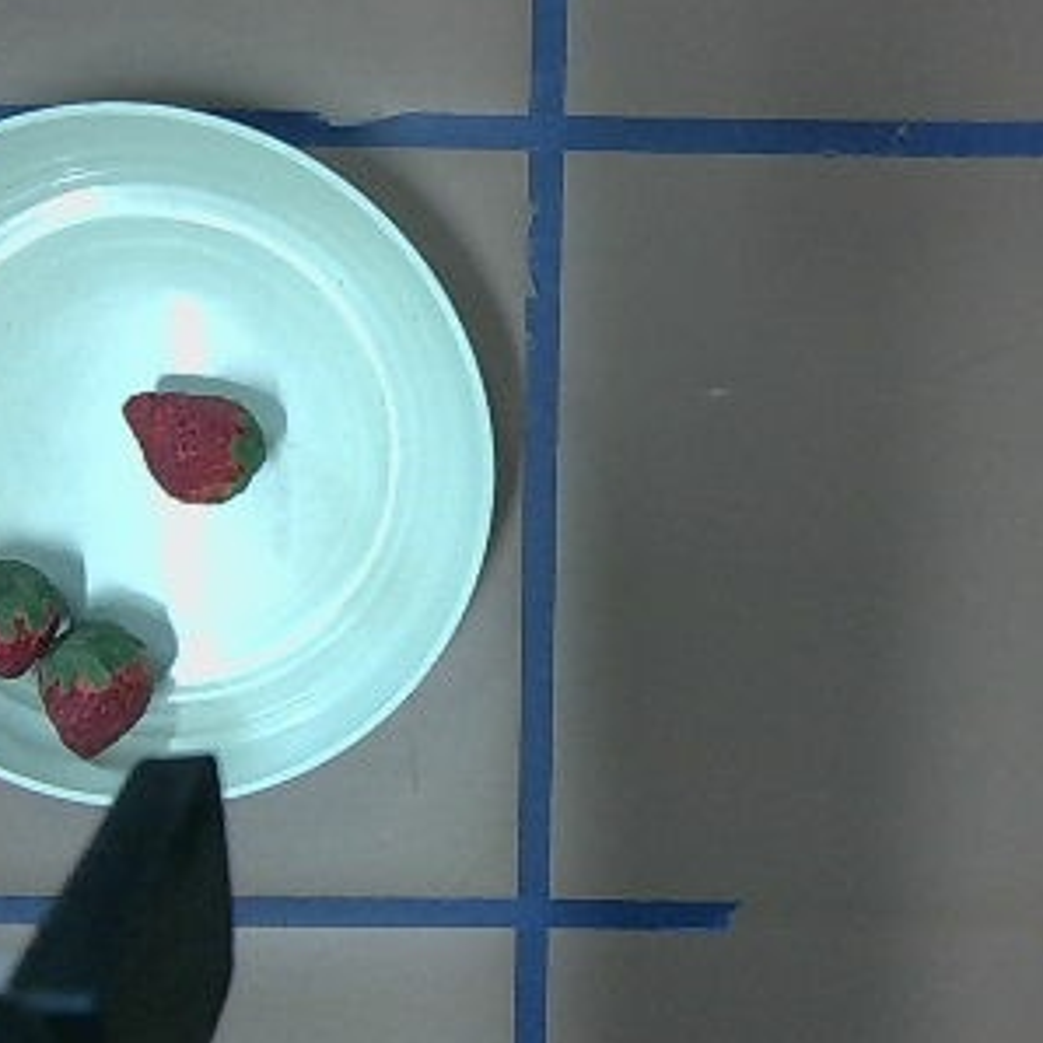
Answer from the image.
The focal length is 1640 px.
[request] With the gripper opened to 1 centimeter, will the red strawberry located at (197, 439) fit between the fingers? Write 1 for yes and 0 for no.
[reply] 0
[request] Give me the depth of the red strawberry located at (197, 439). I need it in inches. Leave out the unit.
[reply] 17.4
